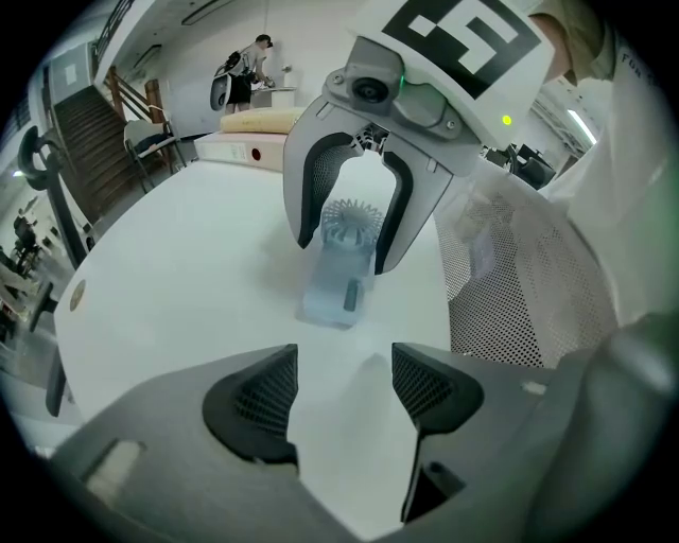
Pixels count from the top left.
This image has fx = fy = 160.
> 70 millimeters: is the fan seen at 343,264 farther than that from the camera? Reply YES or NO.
YES.
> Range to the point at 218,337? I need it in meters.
Close to 0.110 meters.
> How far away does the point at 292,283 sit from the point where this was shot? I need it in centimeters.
Somewhere near 15.2 centimeters.
